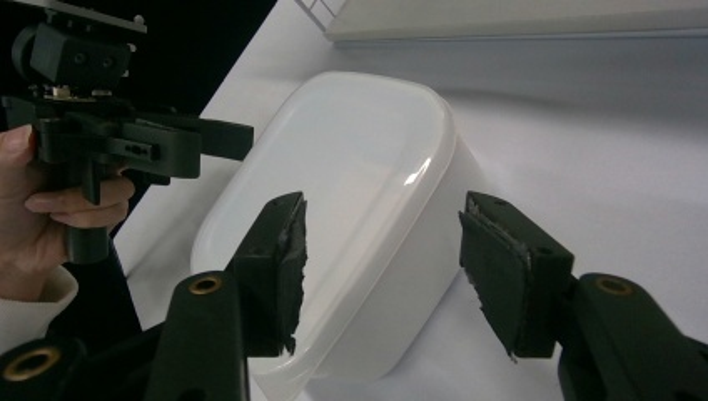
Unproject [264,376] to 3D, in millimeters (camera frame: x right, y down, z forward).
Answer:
(-29, 59, 120)

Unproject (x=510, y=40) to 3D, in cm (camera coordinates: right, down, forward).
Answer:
(8.9, -9.1, 20.5)

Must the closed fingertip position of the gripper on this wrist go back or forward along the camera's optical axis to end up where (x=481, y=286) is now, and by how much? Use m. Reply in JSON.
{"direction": "back", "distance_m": 0.021}

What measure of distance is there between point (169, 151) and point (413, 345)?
5.90 inches

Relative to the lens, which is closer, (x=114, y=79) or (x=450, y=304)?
(x=450, y=304)

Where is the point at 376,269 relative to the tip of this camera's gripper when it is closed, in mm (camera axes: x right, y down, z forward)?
(-1, 17, 9)

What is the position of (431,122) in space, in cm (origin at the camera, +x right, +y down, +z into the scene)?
(2.7, -2.7, 12.6)

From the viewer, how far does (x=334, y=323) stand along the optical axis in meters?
0.119

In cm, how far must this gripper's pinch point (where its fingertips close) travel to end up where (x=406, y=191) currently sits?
1.5

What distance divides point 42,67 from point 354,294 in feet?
0.774

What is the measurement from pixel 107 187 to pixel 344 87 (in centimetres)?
17.9

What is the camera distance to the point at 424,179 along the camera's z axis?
12.1 centimetres

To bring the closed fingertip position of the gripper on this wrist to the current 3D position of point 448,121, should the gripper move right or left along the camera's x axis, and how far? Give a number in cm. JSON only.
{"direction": "right", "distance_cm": 2.4}

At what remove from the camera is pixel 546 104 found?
6.89 inches

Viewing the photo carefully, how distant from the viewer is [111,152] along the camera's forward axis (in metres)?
0.186

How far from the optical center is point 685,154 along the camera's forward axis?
0.434 ft

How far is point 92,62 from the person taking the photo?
0.232 meters

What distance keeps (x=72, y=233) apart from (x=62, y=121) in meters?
0.104

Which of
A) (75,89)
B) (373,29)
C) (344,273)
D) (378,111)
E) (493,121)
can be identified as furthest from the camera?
(373,29)

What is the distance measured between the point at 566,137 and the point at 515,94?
4.0cm

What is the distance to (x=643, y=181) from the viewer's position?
137mm

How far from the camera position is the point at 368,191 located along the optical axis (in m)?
0.130

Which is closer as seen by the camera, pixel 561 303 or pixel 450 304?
pixel 561 303

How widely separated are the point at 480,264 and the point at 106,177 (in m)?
0.248

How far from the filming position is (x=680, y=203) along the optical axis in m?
0.127

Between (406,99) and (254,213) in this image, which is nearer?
(406,99)

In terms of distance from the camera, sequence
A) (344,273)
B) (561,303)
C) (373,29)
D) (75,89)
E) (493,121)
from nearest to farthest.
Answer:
1. (561,303)
2. (344,273)
3. (493,121)
4. (75,89)
5. (373,29)
